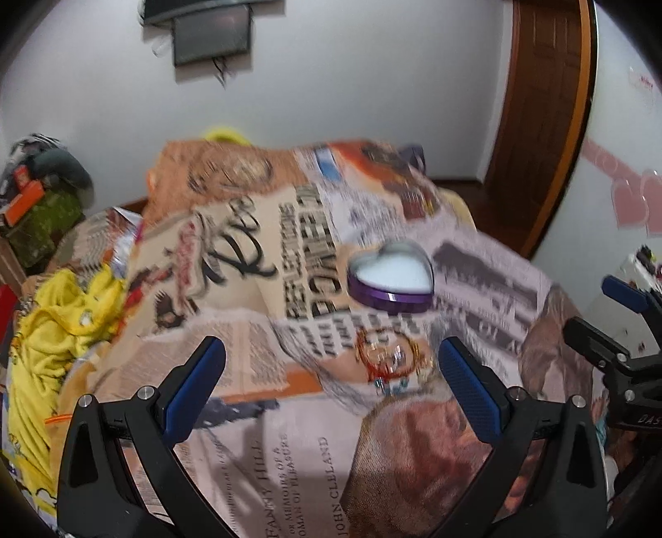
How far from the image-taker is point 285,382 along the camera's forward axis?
181mm

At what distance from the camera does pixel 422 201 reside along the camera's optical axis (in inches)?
20.21

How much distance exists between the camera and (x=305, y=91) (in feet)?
3.807

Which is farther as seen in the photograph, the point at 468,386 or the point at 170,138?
the point at 170,138

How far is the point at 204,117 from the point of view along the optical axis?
1071mm

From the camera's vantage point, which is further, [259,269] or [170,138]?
[170,138]

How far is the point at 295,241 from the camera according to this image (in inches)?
13.92

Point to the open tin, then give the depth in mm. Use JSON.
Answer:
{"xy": [391, 275], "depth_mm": 289}

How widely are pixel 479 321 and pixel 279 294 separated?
0.229 metres

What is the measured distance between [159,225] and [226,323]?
398 mm

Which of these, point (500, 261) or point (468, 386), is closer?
point (468, 386)

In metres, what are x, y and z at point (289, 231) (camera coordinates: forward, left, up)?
(0.367, 0.062, 0.052)

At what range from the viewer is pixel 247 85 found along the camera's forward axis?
1.032 meters

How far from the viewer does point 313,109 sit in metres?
1.250

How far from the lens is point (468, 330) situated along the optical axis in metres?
0.240

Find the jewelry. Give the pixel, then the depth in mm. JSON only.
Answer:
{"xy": [391, 358], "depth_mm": 228}

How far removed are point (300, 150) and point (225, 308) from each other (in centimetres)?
73.6

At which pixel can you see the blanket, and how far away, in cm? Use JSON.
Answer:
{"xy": [257, 414], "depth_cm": 15.5}

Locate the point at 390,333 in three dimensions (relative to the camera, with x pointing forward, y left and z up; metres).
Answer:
(0.251, -0.060, -0.068)

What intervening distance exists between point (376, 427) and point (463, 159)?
2.222m
